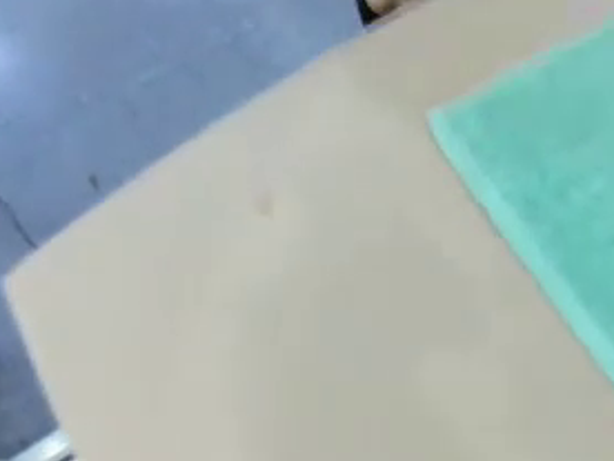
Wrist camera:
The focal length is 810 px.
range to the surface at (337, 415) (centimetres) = 62.6
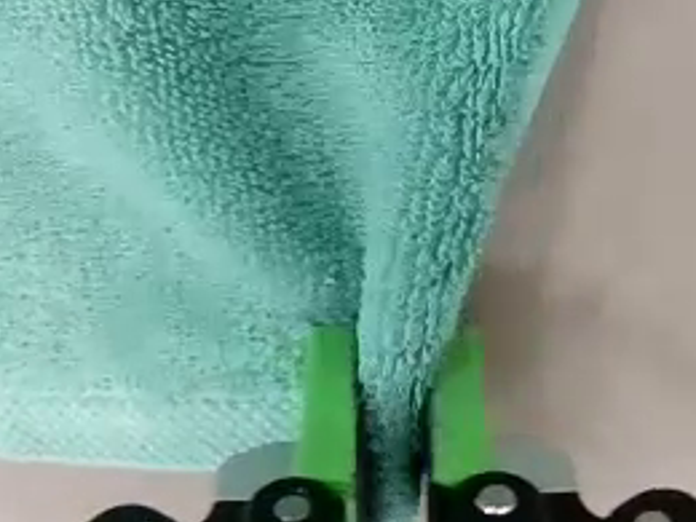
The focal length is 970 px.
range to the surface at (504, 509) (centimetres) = 10.5
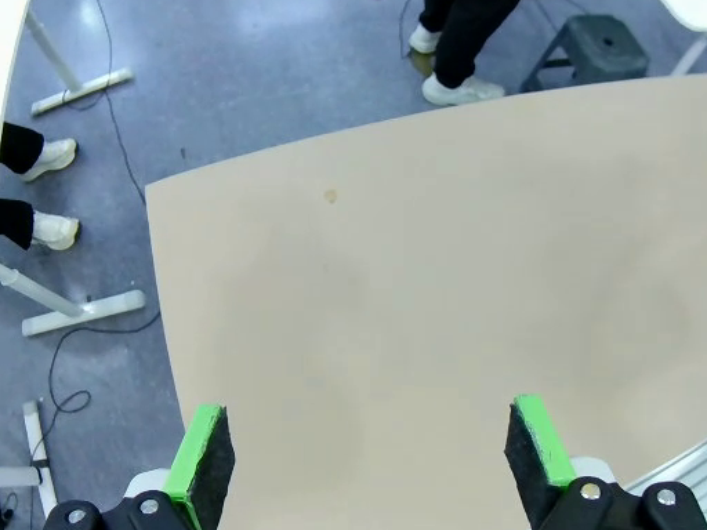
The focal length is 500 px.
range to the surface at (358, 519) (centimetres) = 53.9
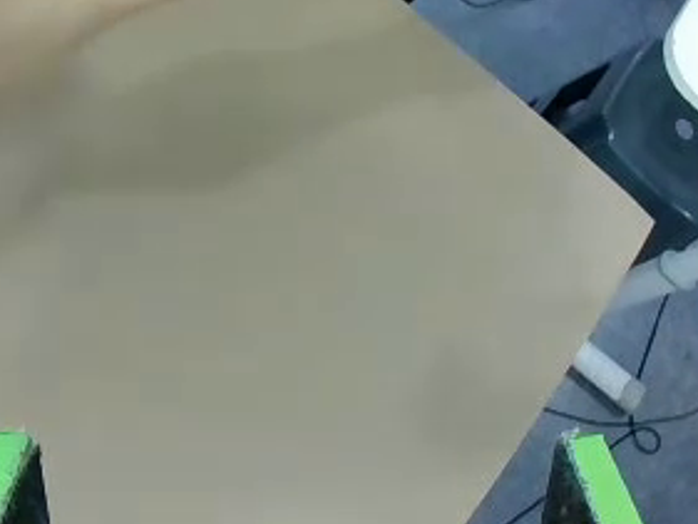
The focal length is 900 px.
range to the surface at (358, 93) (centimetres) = 67.8
